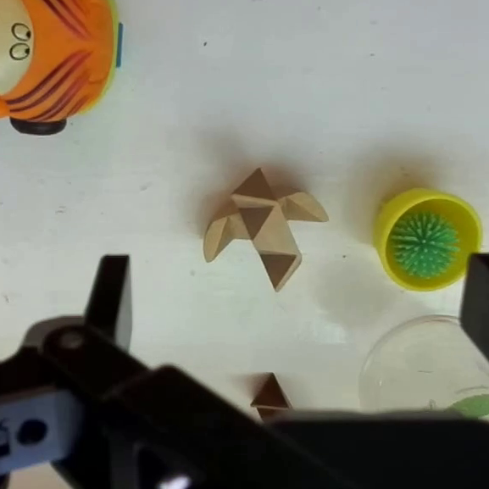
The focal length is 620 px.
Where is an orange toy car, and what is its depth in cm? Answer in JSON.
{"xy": [52, 29], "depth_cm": 27.3}
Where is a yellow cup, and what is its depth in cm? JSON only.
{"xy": [388, 239], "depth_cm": 34.9}
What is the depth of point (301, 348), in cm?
39.4
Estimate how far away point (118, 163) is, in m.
0.35
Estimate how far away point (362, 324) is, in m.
0.39
